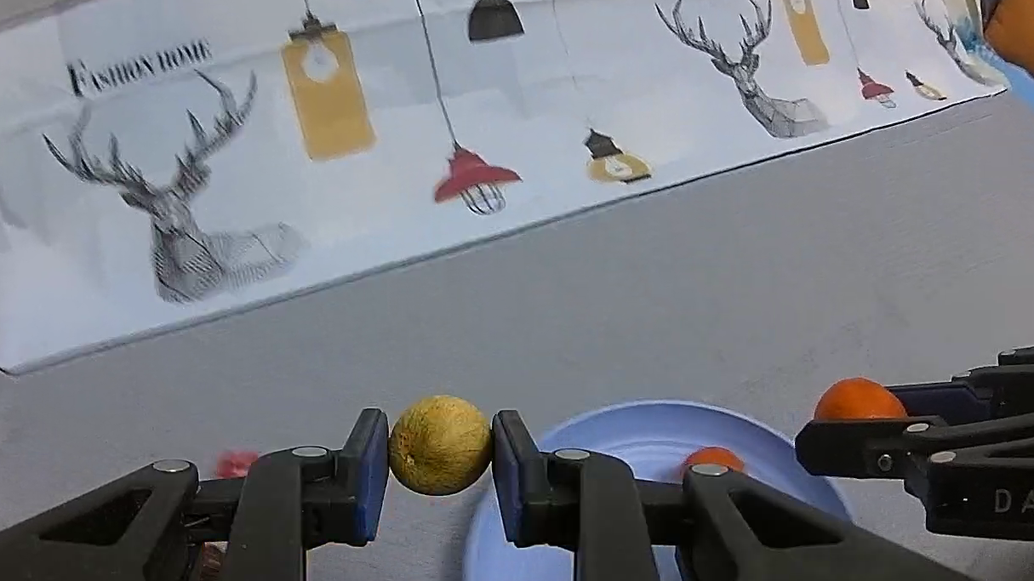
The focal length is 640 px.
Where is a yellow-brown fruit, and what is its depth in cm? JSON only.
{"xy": [441, 446], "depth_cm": 14.0}
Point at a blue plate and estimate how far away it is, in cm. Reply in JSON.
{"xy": [632, 427], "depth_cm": 33.0}
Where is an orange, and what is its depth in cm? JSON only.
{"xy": [858, 397], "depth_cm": 17.8}
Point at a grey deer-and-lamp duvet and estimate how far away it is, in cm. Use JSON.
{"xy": [376, 86], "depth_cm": 54.2}
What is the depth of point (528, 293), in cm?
45.1
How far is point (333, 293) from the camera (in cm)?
46.0
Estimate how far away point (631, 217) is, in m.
0.518
